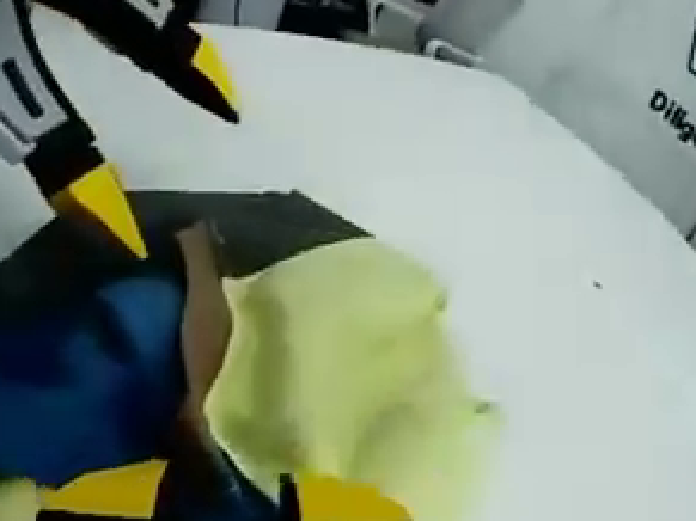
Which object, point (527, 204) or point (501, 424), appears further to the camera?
point (527, 204)

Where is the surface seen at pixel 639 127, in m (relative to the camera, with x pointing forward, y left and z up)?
(0.638, -0.442, 0.180)

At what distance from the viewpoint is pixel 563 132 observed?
59.8 centimetres

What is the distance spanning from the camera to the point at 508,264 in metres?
0.338

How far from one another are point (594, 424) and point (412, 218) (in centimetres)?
22.3

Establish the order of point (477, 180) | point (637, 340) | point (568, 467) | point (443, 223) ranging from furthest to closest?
1. point (477, 180)
2. point (443, 223)
3. point (637, 340)
4. point (568, 467)

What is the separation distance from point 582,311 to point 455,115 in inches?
16.88

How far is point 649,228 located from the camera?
382 millimetres

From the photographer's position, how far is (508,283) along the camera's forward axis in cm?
31.9

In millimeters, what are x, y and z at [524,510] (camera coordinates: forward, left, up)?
(180, -78, -99)

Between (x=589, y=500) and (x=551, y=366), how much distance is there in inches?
3.28

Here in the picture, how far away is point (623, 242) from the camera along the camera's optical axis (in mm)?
361

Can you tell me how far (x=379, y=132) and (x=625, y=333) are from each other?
0.392 m

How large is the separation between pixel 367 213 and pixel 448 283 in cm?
10.9

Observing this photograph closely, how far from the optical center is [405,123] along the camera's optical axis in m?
0.623

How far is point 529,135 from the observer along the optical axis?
584mm

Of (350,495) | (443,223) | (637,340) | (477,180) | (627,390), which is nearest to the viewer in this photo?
(350,495)

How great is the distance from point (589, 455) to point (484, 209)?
0.800 ft

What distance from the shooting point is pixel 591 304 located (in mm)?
295

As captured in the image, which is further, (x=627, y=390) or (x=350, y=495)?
(x=627, y=390)

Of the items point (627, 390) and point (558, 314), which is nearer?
point (627, 390)

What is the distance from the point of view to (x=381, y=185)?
0.452 metres

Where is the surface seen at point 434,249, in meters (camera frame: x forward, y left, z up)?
(0.356, -0.062, 0.007)
